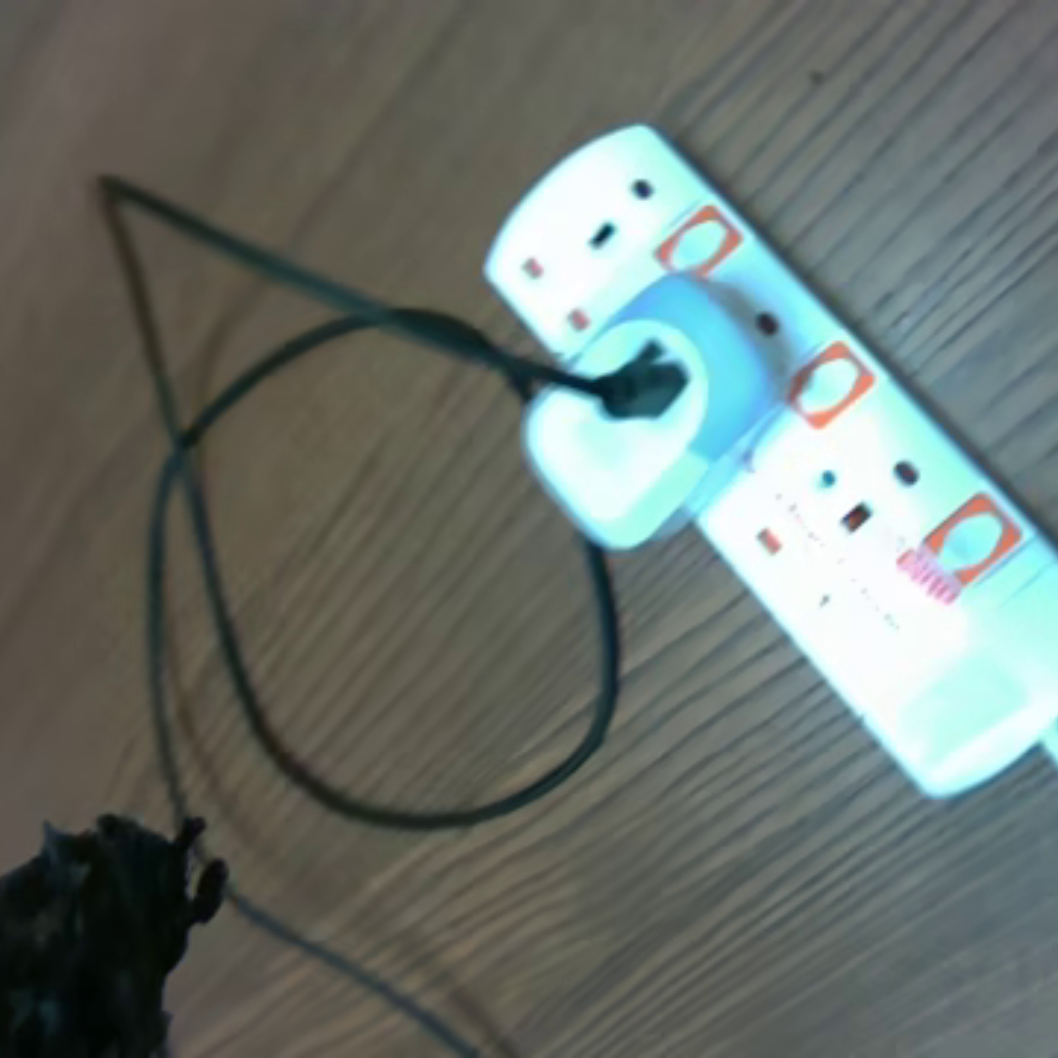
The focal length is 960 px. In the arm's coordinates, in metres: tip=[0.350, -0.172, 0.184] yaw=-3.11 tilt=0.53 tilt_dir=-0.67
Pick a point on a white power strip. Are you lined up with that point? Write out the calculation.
White power strip: at (927, 598)
Where the gripper would land: (923, 605)
Offset right in the picture ≈ 0.001 m
Offset up in the picture ≈ 0.002 m
Picture right, in the arm's axes = (cos(yaw), sin(yaw)) = (cos(-3.11), sin(-3.11)) = (-1.000, -0.032)
Picture up, in the arm's axes = (-sin(yaw), cos(yaw)) = (0.032, -1.000)
Move = offset right × picture right + offset up × picture up = 0.001 × (-1.000, -0.032) + 0.002 × (0.032, -1.000) = (-0.001, -0.002) m
New position = tip + move = (0.350, -0.172) + (-0.001, -0.002) = (0.349, -0.174) m
Length of the move = √((-0.001)² + (-0.002)²) = 0.002 m
Lined up (within 0.02 m)? 0.002 < 0.02, so yes
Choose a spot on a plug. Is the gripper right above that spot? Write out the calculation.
Plug: at (639, 445)
Where the gripper would land: (923, 605)
Offset right in the picture ≈ -0.067 m
Offset up in the picture ≈ 0.041 m
Picture right, in the arm's axes = (cos(yaw), sin(yaw)) = (cos(-3.11), sin(-3.11)) = (-1.000, -0.032)
Picture up, in the arm's axes = (-sin(yaw), cos(yaw)) = (0.032, -1.000)
Move = offset right × picture right + offset up × picture up = -0.067 × (-1.000, -0.032) + 0.041 × (0.032, -1.000) = (0.068, -0.039) m
New position = tip + move = (0.350, -0.172) + (0.068, -0.039) = (0.418, -0.211) m
Length of the move = √(0.068² + (-0.039)²) = 0.078 m
Lined up (within 0.02 m)? 0.078 ≥ 0.02, so no
